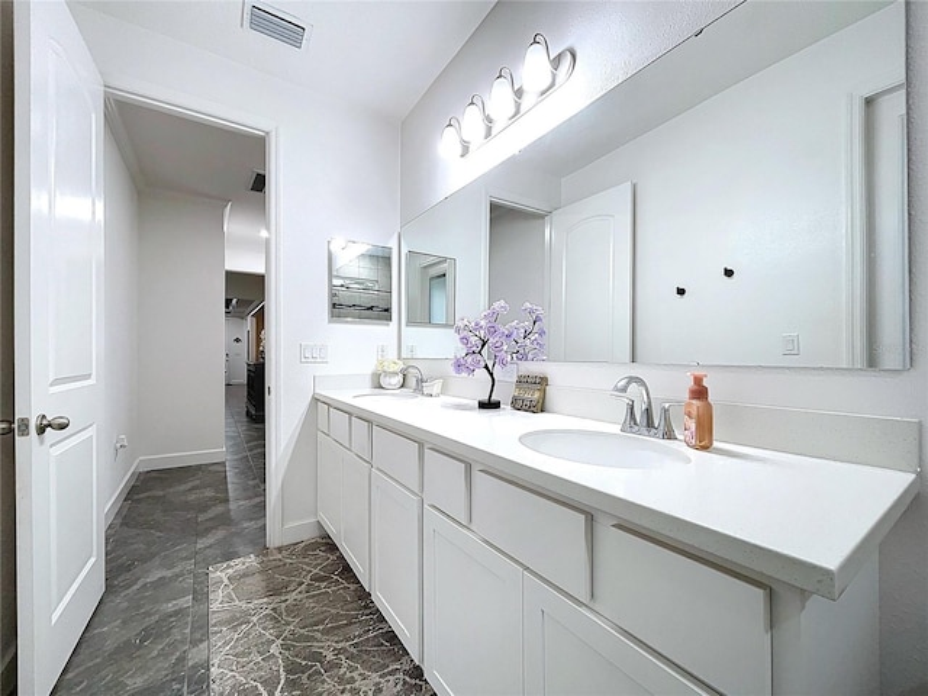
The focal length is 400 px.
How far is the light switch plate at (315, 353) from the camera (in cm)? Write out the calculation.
Opposite edges: (299, 353), (328, 353)
Physical span ≈ 16.2 cm
Apparent span = 328 - 299 = 29 px
Distance from the camera = focal length × physical span / apparent span = 400 × 16.2 / 29 = 223.4 cm
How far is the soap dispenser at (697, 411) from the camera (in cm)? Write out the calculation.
Opposite edges: (698, 372), (698, 450)
Physical span ≈ 17.9 cm
Apparent span = 450 - 372 = 78 px
Distance from the camera = focal length × physical span / apparent span = 400 × 17.9 / 78 = 91.8 cm
